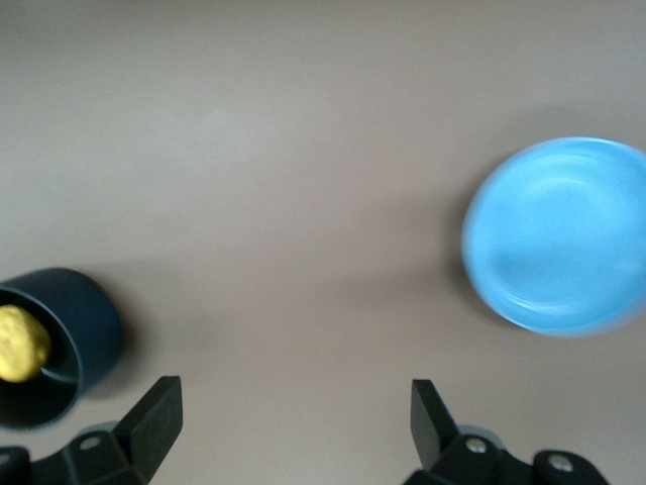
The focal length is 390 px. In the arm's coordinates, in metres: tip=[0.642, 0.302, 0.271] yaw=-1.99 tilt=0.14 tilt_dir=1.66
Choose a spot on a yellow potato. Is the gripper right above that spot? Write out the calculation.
Yellow potato: pixel (25, 344)
Where the gripper would land: (342, 252)
Error right in the picture ≈ -0.348 m
Error up in the picture ≈ -0.095 m
Picture right, in the arm's axes = (cos(yaw), sin(yaw)) = (cos(-1.99), sin(-1.99)) = (-0.407, -0.913)
Picture up, in the arm's axes = (-sin(yaw), cos(yaw)) = (0.913, -0.407)
Move = error right × picture right + error up × picture up = -0.348 × (-0.407, -0.913) + (-0.095) × (0.913, -0.407) = (0.055, 0.356) m
Target = tip + move = (0.642, 0.302) + (0.055, 0.356) = (0.697, 0.658) m
Length of the move = √(0.055² + 0.356²) = 0.360 m
Lined up (within 0.02 m)? 0.360 ≥ 0.02, so no
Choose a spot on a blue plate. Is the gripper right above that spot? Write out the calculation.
Blue plate: pixel (555, 231)
Where the gripper would land: (342, 252)
Error right in the picture ≈ 0.221 m
Error up in the picture ≈ 0.026 m
Picture right, in the arm's axes = (cos(yaw), sin(yaw)) = (cos(-1.99), sin(-1.99)) = (-0.407, -0.913)
Picture up, in the arm's axes = (-sin(yaw), cos(yaw)) = (0.913, -0.407)
Move = error right × picture right + error up × picture up = 0.221 × (-0.407, -0.913) + 0.026 × (0.913, -0.407) = (-0.066, -0.212) m
Target = tip + move = (0.642, 0.302) + (-0.066, -0.212) = (0.576, 0.090) m
Length of the move = √((-0.066)² + (-0.212)²) = 0.222 m
Lined up (within 0.02 m)? 0.222 ≥ 0.02, so no
